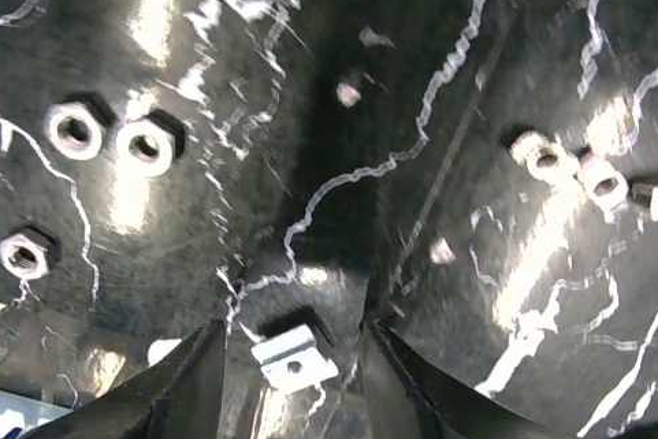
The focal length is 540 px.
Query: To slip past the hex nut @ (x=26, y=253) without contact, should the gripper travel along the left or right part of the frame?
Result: Right.
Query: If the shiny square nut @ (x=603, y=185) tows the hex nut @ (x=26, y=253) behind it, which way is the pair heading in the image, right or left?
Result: Right.
